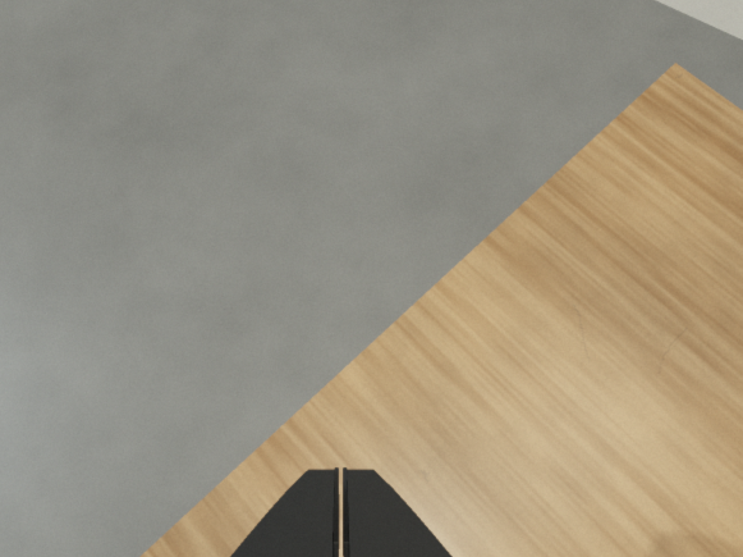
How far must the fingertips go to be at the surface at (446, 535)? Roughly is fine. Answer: about 9 cm
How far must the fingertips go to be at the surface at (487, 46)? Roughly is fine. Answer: about 21 cm
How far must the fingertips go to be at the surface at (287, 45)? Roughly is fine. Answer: about 21 cm
